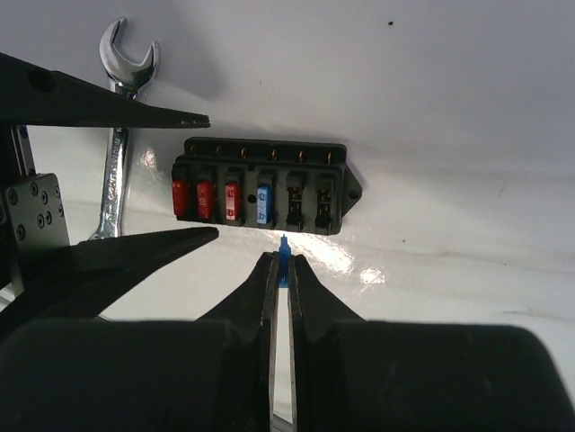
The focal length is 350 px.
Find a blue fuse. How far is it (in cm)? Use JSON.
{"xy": [264, 191], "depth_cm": 18.0}
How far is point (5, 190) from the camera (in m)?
0.136
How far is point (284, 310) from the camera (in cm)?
9.9
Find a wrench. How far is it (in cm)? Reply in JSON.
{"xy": [128, 76], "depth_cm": 20.0}
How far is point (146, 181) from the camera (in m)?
0.232
